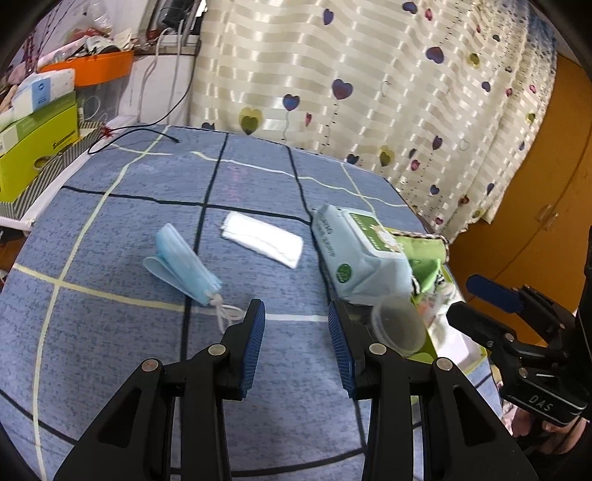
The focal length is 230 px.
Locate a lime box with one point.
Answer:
[33,147]

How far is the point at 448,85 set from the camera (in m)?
0.459

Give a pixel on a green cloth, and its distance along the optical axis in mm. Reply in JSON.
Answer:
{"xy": [422, 248], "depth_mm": 340}

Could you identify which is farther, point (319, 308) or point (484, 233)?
point (484, 233)

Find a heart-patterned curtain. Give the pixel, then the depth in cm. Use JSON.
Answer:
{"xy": [370, 92], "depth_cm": 52.0}

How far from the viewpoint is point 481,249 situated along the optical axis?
83.5 centimetres

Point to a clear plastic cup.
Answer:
[398, 327]

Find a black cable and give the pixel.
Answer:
[138, 129]

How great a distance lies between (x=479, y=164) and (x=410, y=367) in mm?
1052

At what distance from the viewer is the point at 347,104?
573mm

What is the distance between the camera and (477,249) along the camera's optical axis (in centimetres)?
85.7

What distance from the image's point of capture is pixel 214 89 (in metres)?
0.438

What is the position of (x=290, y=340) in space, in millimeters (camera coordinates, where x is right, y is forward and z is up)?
(-4, 219, -93)

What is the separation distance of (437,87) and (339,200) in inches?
21.33

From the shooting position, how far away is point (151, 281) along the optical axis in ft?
0.667

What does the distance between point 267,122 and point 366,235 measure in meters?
0.433

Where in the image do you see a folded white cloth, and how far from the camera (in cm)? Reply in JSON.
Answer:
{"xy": [262, 238], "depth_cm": 27.5}

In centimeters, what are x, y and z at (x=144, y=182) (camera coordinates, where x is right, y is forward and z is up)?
(-23.6, 29.3, 10.4)

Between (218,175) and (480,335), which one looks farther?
(218,175)

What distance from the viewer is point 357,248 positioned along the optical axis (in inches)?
10.42

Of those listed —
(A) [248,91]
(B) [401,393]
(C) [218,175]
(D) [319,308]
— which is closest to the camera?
(B) [401,393]

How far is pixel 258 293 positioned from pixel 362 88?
2.062 ft

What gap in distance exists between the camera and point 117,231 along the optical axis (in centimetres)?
22.0
